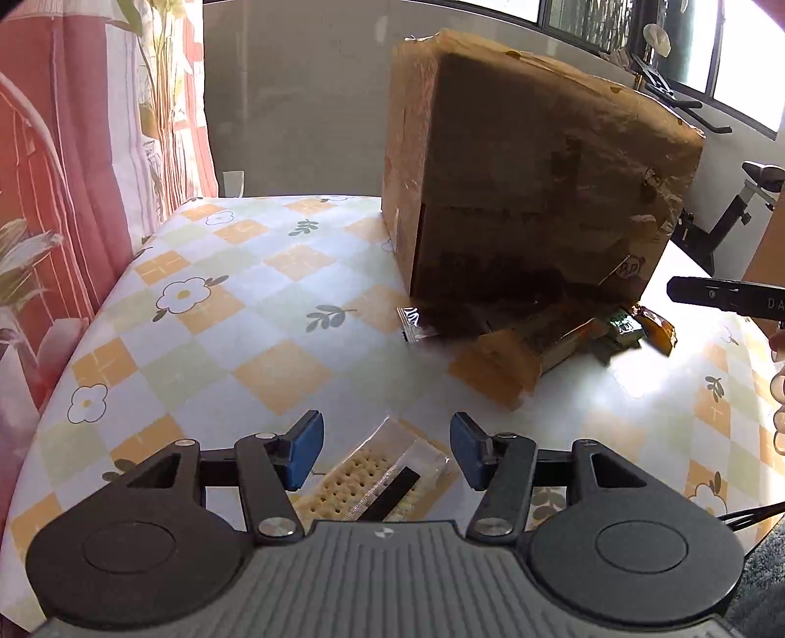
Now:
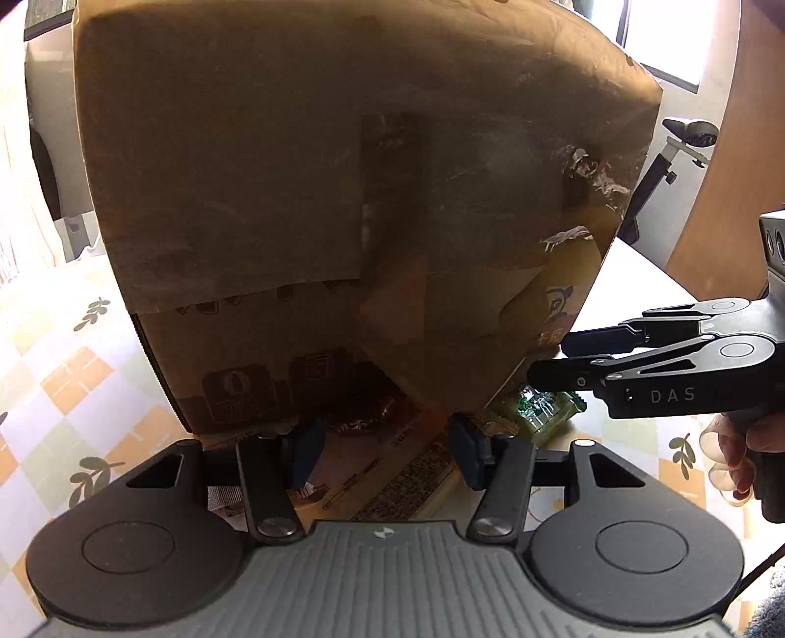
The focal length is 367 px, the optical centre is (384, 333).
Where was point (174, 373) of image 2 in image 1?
[426, 248]
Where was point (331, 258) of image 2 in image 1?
[530, 201]
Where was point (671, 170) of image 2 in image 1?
[746, 211]
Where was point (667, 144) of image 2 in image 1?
[744, 187]
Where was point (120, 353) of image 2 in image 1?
[339, 252]
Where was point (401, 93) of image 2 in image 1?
[572, 130]
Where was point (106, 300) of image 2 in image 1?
[313, 221]
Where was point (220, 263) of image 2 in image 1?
[481, 189]
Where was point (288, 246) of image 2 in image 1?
[513, 189]
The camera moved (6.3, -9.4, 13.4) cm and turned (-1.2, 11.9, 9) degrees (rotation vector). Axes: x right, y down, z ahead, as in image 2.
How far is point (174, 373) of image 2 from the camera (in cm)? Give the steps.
Match in image 1: (426, 248)
Lens distortion: too large to triangulate
Depth by eye: about 15.5 cm
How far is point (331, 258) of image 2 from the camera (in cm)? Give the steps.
Match in image 1: (530, 201)
Lens distortion: too large to triangulate
Depth by eye: about 14.3 cm
